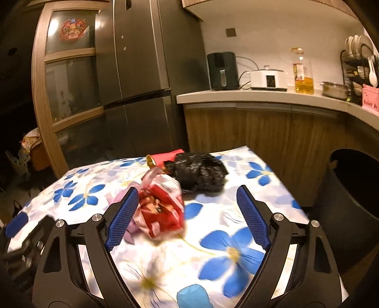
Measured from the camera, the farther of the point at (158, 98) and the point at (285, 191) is the point at (158, 98).
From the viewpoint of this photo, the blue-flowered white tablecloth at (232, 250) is 14 cm away.
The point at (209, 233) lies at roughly 17 cm from the camera.
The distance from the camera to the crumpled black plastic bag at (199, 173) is 25 cm.
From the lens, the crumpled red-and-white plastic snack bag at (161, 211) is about 17 cm away.
